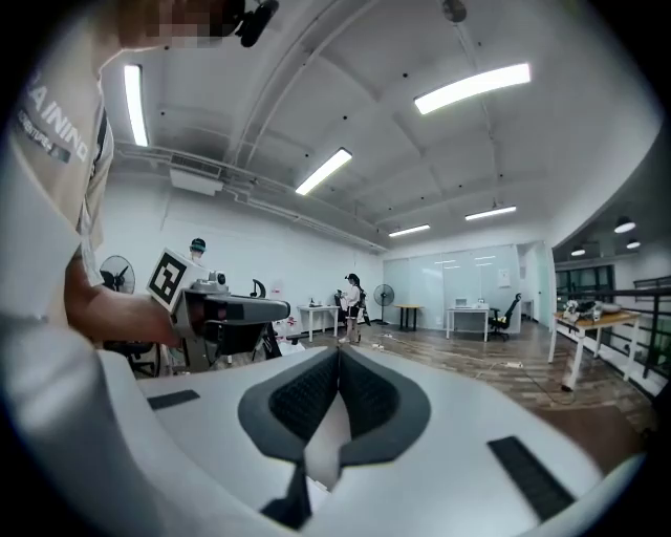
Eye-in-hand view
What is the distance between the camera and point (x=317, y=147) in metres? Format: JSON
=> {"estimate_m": 2.55}
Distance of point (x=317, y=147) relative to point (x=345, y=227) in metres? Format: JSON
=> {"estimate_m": 2.62}
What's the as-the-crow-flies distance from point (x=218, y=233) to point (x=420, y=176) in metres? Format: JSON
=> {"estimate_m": 4.73}
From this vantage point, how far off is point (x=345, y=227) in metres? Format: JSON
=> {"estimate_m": 4.90}
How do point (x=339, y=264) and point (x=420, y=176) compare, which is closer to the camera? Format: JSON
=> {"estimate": "point (x=420, y=176)"}
